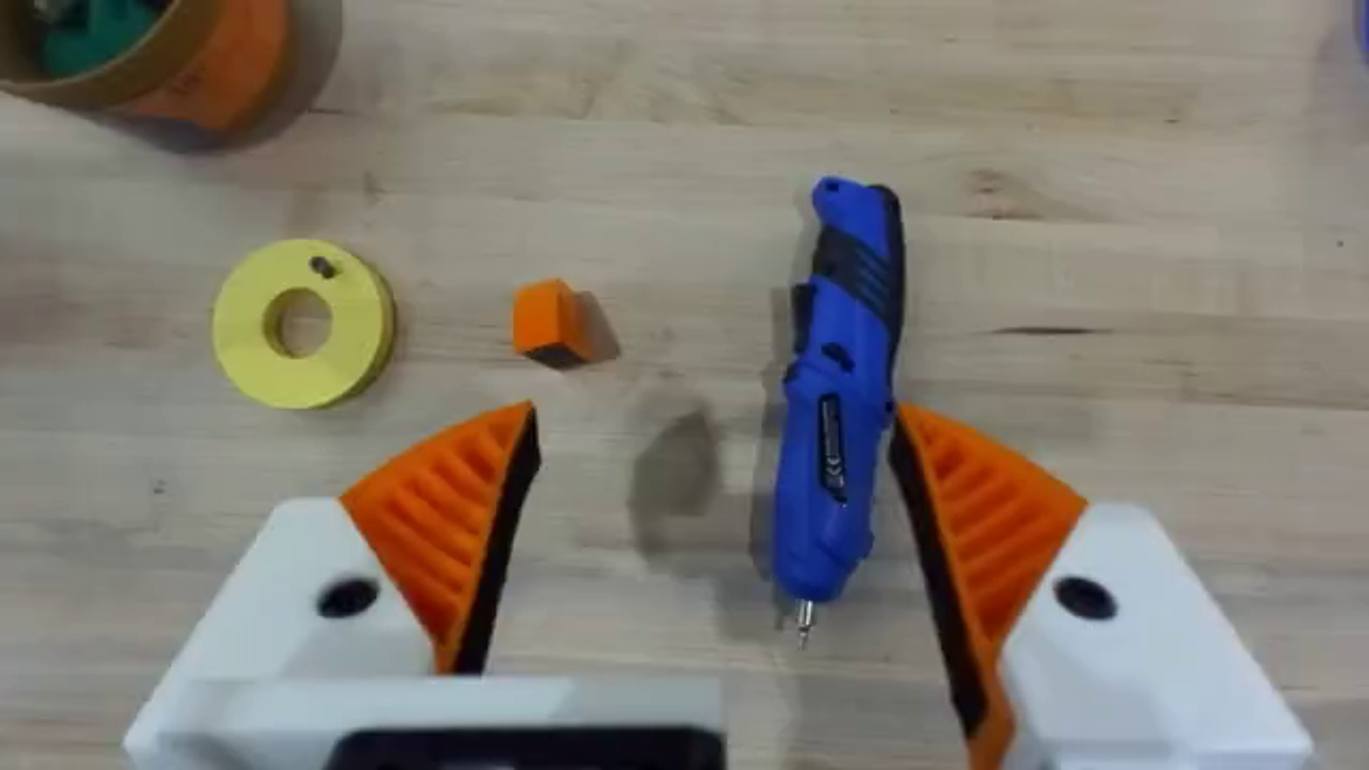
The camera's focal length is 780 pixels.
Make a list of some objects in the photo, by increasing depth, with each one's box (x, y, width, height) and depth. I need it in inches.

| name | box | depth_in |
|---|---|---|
| orange cube | [513, 280, 80, 88] | 13.4 |
| orange cylindrical container | [0, 0, 293, 141] | 14.8 |
| blue electric screwdriver | [772, 178, 133, 470] | 14.9 |
| yellow tape roll | [214, 240, 182, 169] | 16.2 |

